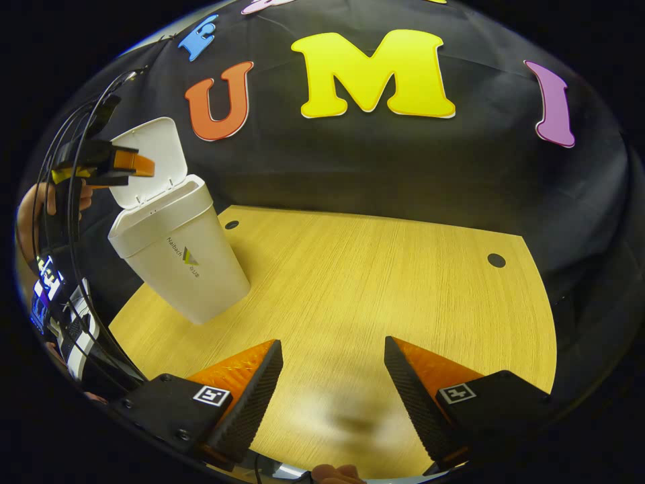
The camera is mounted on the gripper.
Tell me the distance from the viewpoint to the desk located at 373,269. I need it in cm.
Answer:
47.9 centimeters.
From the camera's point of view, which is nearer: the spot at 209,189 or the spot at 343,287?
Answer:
The spot at 343,287.
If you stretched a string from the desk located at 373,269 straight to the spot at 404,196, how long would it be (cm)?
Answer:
24.3 centimeters.
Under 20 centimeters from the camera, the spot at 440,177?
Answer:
No.
